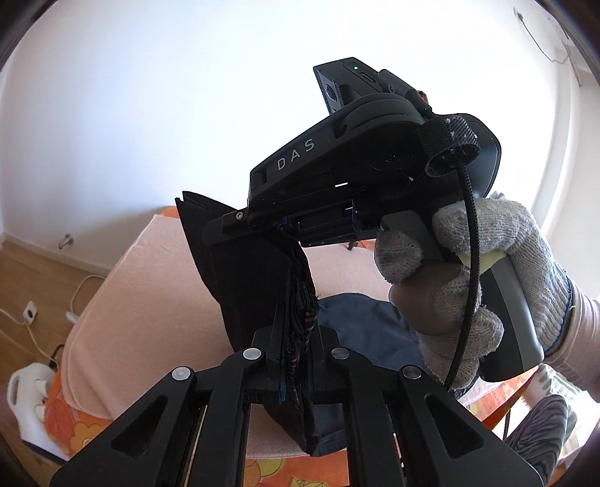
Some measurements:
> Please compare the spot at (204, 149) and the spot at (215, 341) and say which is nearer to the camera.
spot at (215, 341)
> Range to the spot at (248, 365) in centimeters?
7.3
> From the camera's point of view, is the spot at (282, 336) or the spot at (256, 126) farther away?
spot at (256, 126)
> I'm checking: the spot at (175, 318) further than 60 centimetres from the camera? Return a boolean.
False
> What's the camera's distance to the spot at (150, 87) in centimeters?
40.0
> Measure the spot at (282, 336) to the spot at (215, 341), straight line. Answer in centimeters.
25.4
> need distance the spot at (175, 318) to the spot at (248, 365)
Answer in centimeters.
30.0
